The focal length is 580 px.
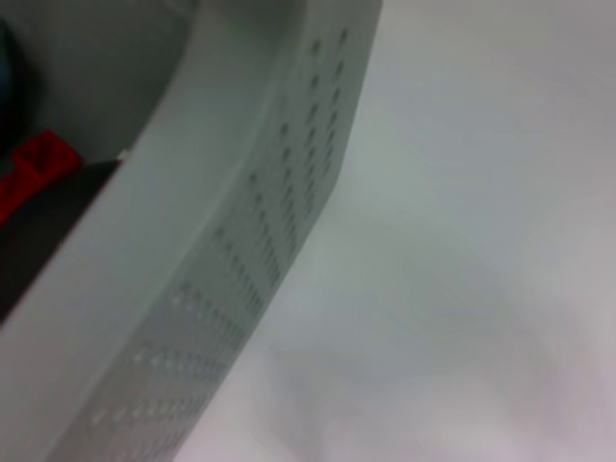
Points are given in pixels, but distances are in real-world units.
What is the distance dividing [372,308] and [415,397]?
0.107ft

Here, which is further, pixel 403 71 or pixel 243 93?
pixel 403 71

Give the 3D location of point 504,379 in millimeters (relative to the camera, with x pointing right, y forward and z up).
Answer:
(68, 199, -49)

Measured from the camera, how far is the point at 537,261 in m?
0.208

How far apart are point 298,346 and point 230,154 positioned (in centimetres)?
15.4

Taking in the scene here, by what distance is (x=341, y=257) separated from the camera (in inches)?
8.23

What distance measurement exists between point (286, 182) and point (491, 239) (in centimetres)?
12.0

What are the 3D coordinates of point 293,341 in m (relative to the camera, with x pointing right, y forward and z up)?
(-0.003, 0.202, -0.037)

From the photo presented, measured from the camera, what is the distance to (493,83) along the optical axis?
22.5 cm

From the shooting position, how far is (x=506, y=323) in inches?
8.00

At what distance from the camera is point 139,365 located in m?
0.085

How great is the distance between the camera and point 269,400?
0.649 ft

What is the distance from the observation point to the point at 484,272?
20.7 centimetres

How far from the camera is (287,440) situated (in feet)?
0.639

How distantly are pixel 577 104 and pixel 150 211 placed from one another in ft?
0.688

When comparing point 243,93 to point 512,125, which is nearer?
point 243,93

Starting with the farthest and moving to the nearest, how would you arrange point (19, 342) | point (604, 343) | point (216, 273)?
point (604, 343), point (216, 273), point (19, 342)

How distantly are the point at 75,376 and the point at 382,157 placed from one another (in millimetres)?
177

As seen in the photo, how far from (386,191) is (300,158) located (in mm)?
105

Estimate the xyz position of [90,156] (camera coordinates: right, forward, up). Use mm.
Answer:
(-77, 216, 29)

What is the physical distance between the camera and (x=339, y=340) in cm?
20.2

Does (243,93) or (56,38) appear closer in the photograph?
(243,93)

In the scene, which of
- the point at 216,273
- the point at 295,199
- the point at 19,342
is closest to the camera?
the point at 19,342
